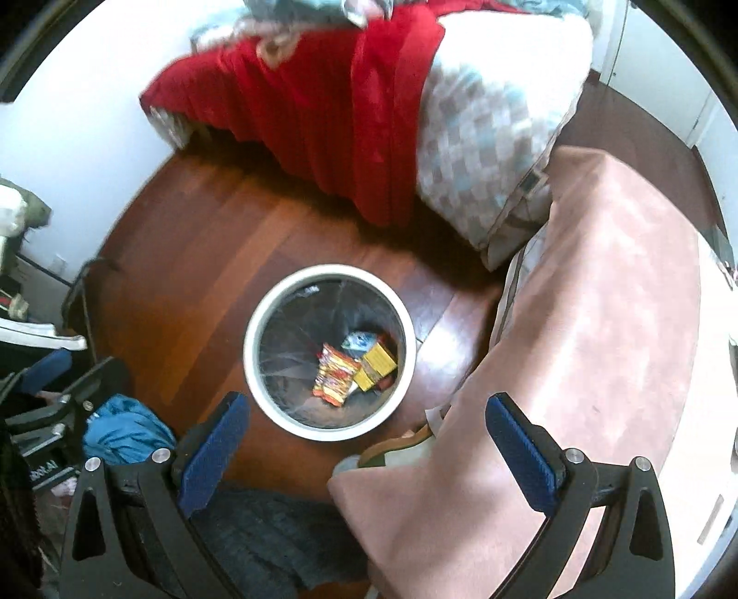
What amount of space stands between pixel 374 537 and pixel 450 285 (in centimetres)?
58.6

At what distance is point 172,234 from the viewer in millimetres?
913

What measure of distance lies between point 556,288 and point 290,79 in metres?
0.597

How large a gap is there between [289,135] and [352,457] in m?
0.766

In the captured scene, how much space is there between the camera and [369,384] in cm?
54.0

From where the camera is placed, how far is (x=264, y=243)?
0.804m

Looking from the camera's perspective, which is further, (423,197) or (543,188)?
(423,197)

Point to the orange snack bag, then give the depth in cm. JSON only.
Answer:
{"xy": [335, 376], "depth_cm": 54.6}

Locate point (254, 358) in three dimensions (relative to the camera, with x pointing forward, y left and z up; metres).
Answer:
(0.400, 0.167, -0.066)

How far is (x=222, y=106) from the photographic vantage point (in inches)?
24.63

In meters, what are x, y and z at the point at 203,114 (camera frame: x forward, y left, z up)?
(0.705, 0.580, 0.711)

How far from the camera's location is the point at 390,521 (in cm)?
20.3

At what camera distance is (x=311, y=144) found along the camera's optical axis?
21.82 inches

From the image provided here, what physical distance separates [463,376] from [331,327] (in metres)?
0.313

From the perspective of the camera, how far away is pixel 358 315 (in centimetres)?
52.8

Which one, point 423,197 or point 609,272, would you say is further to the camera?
point 423,197

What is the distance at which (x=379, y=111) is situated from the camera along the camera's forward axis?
0.383 meters

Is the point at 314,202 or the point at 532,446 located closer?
the point at 532,446
